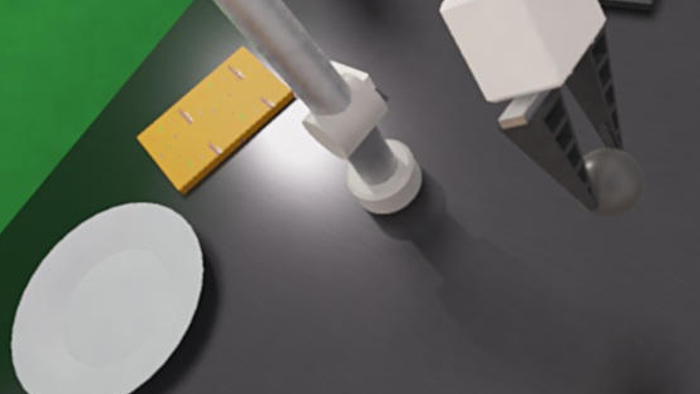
Relative to the camera, the plate at (107, 306) is deeper than pixel (540, 20) by 484 mm.
Measured from the camera, the farther of the book at (215, 118) and the ball at (615, 181) is the book.
The vector from the ball at (615, 181) to pixel (379, 139) has a length of 323 mm.
The direct distance between the book at (215, 118) and the plate at (107, 306) works out to 245 mm.
